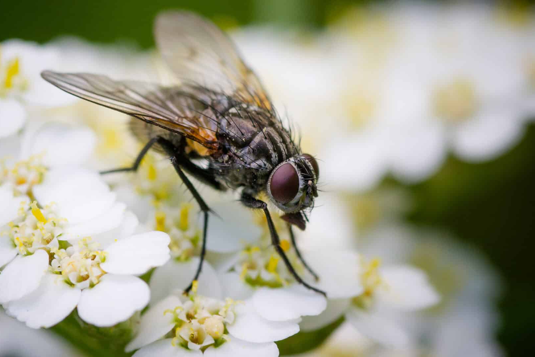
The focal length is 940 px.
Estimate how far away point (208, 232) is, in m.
0.03
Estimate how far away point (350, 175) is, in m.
0.04
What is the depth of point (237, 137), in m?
0.03
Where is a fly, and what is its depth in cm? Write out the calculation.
Pixel: (210, 125)
Endpoints: (43, 72), (323, 293)
Span in pixels = √((323 - 43)² + (293 - 72)²) = 357 px
Physical span ≈ 1.3 cm
Distance = focal length × physical span / span in pixels = 940 × 1.3 / 357 = 3.4 cm
